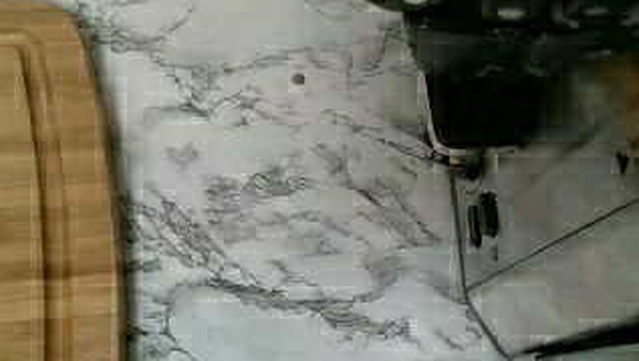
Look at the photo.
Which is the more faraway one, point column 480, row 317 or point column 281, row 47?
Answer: point column 281, row 47
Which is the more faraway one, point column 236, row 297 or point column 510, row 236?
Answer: point column 236, row 297
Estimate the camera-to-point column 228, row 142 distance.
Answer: 28.2 cm
